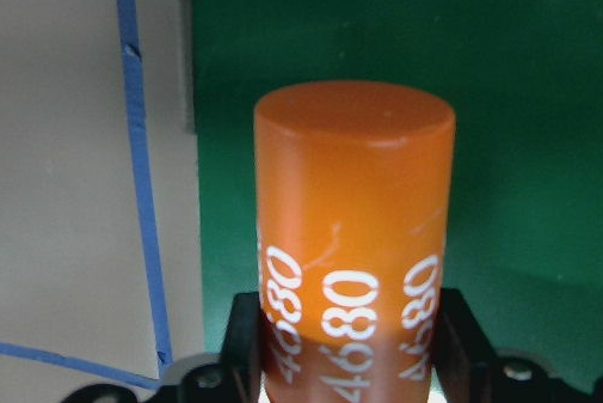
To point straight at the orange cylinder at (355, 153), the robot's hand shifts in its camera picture up.
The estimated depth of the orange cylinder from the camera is 112mm.
